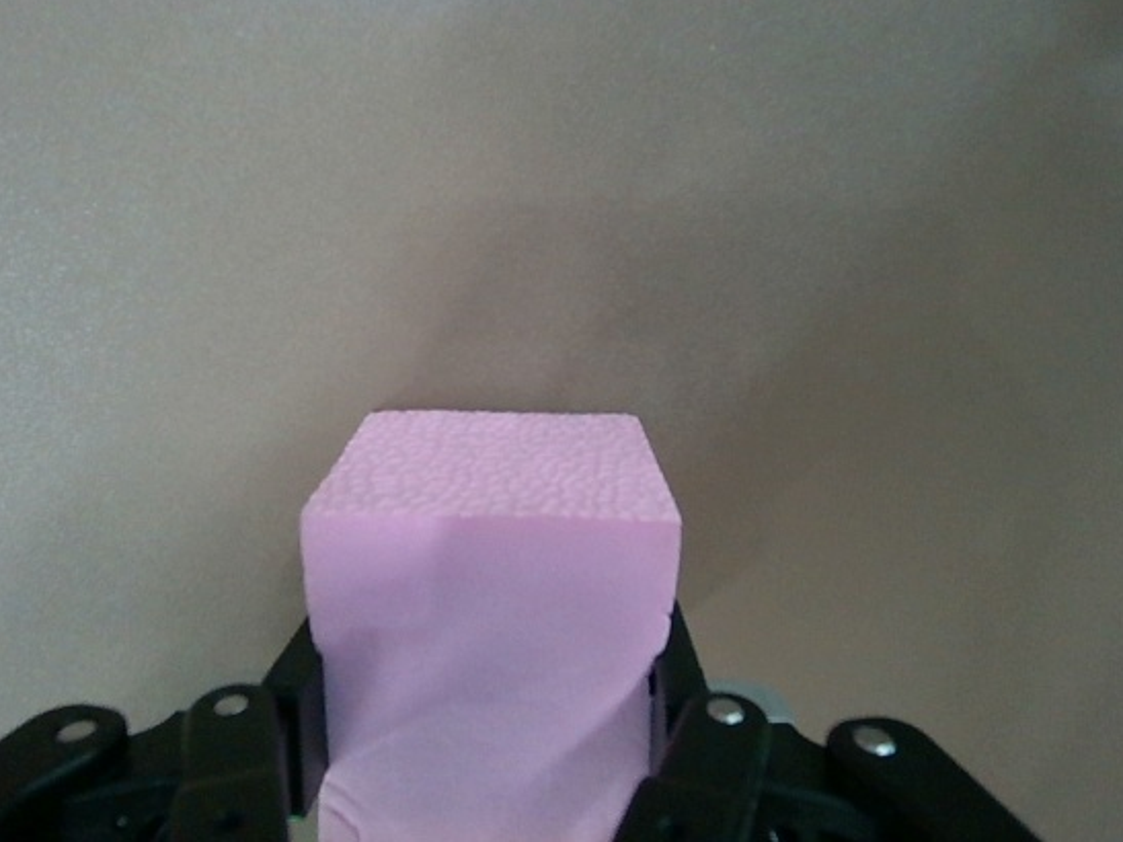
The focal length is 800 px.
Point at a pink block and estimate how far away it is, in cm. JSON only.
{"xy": [493, 553], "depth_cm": 12.7}
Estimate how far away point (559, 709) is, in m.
0.134
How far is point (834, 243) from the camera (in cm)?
18.9
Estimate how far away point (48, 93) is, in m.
0.151
